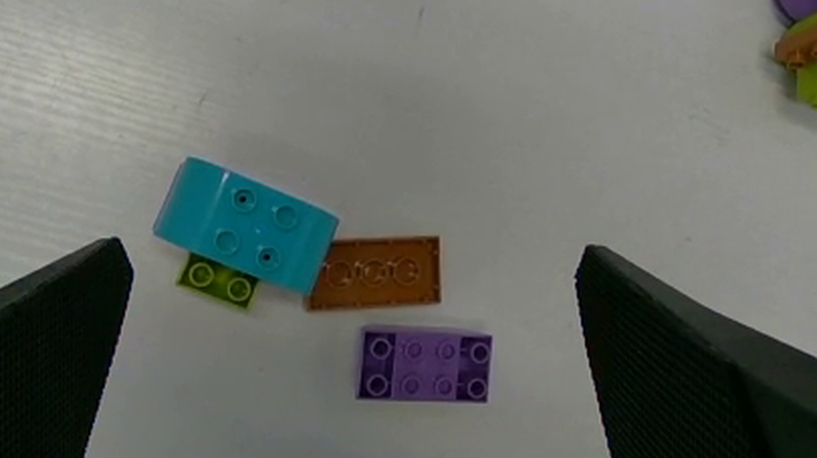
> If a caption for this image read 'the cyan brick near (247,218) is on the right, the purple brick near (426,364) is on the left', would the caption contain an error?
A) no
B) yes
B)
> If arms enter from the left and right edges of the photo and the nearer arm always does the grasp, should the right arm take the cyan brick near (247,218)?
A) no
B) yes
A)
